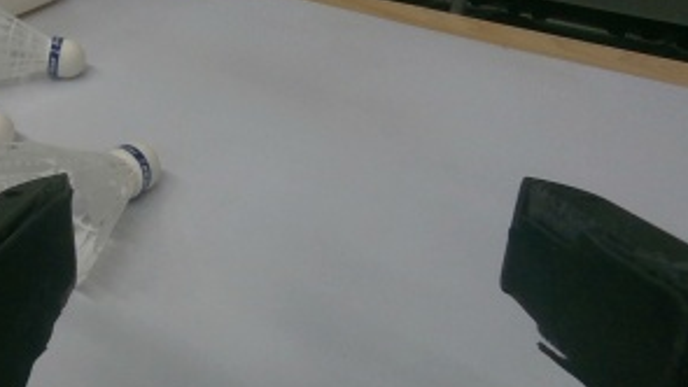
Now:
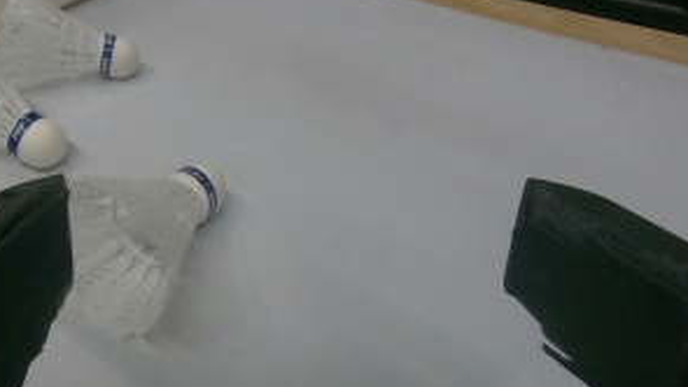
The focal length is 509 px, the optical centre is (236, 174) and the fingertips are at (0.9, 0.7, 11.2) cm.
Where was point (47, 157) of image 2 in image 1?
out of view
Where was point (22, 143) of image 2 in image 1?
out of view
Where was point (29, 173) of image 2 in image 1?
out of view
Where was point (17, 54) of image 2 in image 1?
out of view
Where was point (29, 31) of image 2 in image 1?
out of view
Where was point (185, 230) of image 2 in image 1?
[119, 199]
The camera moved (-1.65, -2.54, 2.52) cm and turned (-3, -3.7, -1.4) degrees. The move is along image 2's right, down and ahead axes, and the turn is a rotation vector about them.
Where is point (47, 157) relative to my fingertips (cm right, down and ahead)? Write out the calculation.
Same point in image 1: out of view, so can't triangulate
Depth by eye ~ 25.5 cm
Right of the camera = (x - centre x) * depth / focal length = (47 - 236) * 25.5 / 509 = -9.5 cm
Down from the camera = (y - centre y) * depth / focal length = (157 - 174) * 25.5 / 509 = -0.9 cm
From the fingertips = (right, down, depth) - fingertips = (-9.5, -0.9, 25.5) - (0.9, 0.7, 11.2) = (-10.4, -1.6, 14.3) cm
Is that point where the fingertips would close? no
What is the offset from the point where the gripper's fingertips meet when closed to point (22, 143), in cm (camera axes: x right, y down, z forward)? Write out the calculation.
Same point in image 1: out of view, so can't triangulate
Depth by eye ~ 25.0 cm
Right of the camera = (x - centre x) * depth / focal length = (22 - 236) * 25.0 / 509 = -10.5 cm
Down from the camera = (y - centre y) * depth / focal length = (143 - 174) * 25.0 / 509 = -1.5 cm
From the fingertips = (right, down, depth) - fingertips = (-10.5, -1.5, 25.0) - (0.9, 0.7, 11.2) = (-11.4, -2.2, 13.8) cm
Is that point where the fingertips would close? no
